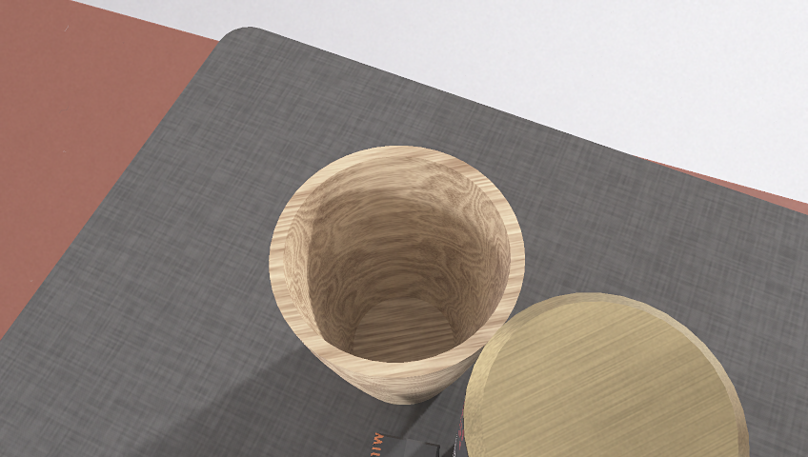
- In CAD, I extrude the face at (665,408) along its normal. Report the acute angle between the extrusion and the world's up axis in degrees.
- 0°
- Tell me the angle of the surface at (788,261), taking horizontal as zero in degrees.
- 0°
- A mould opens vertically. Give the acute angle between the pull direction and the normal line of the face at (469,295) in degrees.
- 80°
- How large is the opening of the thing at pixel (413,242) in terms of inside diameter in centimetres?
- 7 centimetres
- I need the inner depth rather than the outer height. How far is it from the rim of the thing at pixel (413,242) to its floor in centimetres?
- 9 centimetres
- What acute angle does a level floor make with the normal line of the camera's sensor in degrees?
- 63°
